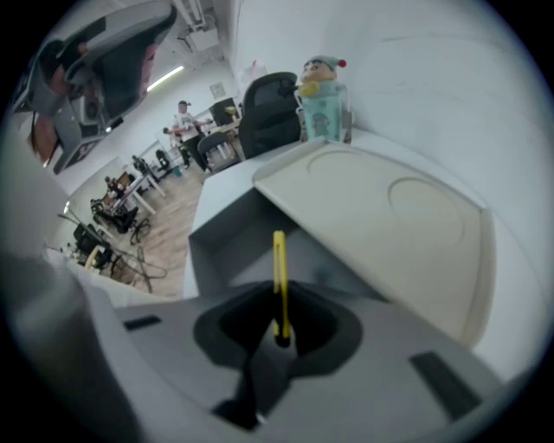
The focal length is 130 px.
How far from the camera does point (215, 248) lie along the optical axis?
177 mm

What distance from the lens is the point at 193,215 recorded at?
5.507ft

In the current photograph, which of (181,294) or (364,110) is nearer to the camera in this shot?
(364,110)

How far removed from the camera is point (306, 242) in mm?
155

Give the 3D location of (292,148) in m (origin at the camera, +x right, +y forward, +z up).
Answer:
(0.042, 0.381, 0.223)

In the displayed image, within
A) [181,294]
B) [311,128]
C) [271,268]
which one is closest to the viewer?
[271,268]

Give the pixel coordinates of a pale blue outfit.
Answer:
[323, 99]

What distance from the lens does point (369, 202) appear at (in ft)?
0.314

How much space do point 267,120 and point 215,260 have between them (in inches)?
16.03

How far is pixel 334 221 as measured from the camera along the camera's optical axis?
0.094 m

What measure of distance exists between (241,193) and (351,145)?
0.743ft

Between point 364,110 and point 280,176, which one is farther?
point 364,110

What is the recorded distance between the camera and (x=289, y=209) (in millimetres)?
114

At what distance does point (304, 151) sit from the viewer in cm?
16.8

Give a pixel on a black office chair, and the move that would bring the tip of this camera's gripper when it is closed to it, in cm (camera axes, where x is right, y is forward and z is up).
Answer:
(269, 112), offset (-1.9, 19.2, 34.4)

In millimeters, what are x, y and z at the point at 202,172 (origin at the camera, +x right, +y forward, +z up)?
(-1881, 2819, 1134)

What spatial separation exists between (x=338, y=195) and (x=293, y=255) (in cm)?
8.4

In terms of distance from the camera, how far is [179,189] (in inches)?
101.33

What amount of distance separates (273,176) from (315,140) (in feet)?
0.299
